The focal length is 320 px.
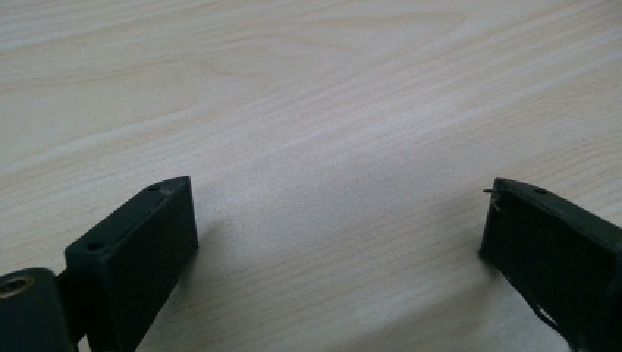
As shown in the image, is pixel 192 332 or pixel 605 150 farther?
pixel 605 150

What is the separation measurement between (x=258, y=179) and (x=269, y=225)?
0.018m

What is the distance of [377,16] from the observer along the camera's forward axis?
153 millimetres

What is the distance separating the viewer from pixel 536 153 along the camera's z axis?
121 millimetres

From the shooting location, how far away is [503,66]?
13.9 centimetres

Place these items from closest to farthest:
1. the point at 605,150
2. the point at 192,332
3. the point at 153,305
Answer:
1. the point at 153,305
2. the point at 192,332
3. the point at 605,150

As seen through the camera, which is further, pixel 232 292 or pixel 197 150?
pixel 197 150

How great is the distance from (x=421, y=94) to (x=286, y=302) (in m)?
0.097

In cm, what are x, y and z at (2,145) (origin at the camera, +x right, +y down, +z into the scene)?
(-12.1, -1.2, 12.3)

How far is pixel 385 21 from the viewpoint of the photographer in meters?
0.152

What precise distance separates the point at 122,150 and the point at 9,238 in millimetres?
46

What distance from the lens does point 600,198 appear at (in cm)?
11.2

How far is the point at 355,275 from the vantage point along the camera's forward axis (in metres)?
0.104

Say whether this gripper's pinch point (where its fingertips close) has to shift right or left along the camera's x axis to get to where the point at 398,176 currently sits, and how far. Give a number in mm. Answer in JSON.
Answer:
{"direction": "right", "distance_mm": 22}

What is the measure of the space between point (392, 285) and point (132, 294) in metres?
0.074

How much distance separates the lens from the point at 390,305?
0.100 metres

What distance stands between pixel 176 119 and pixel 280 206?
5.7cm

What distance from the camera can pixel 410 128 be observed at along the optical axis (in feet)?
0.413

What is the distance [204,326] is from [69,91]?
0.115 metres

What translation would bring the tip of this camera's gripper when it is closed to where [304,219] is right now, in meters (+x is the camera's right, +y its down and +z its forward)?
(-0.012, 0.007, -0.003)

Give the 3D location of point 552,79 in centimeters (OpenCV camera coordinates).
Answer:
(10.4, -4.2, 13.6)

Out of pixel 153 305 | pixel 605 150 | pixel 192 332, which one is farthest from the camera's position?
pixel 605 150

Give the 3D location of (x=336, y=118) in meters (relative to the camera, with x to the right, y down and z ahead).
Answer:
(0.010, -0.023, 0.128)

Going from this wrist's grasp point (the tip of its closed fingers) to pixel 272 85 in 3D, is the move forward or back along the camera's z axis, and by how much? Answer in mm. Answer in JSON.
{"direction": "forward", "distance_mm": 22}

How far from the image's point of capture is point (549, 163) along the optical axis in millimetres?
119

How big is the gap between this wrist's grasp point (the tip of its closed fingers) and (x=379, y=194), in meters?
0.015

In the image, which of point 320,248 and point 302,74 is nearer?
point 320,248
